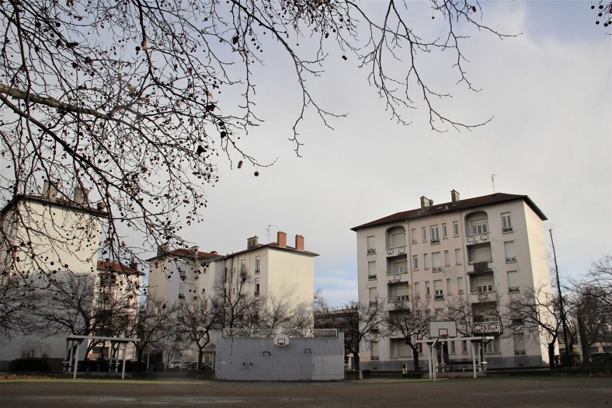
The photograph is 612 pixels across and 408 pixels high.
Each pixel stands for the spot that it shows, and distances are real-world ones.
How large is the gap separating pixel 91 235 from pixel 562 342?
2769 inches

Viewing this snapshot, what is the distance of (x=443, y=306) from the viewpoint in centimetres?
5462

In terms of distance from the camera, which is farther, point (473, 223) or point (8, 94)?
point (473, 223)

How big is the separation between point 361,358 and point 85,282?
1286 inches

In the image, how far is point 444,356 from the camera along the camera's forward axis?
174 feet

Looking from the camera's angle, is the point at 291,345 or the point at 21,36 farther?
the point at 291,345

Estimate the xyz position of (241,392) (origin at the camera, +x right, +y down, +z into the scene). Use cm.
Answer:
(-269, 782, 2072)

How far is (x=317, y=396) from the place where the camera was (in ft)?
58.1

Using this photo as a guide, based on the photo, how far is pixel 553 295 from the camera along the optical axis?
4488 centimetres

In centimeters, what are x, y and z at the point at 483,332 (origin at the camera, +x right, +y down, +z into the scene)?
(1764, 1275, 4947)

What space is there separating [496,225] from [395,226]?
12.7 metres

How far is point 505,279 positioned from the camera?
51.0 metres

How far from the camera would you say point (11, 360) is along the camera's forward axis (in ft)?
144

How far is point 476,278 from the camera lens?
54.2 metres

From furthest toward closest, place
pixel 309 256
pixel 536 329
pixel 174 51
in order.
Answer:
1. pixel 309 256
2. pixel 536 329
3. pixel 174 51

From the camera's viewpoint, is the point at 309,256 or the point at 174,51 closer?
the point at 174,51

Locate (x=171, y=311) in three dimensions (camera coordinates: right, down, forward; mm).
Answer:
(-14099, 11254, 52156)

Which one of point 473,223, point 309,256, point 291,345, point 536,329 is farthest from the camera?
point 309,256

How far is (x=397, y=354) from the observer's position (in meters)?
56.7

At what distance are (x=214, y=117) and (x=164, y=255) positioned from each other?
228 cm

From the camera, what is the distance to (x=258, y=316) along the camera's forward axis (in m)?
54.6

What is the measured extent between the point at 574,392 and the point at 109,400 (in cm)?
1533

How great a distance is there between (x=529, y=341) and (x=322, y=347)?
74.2 ft
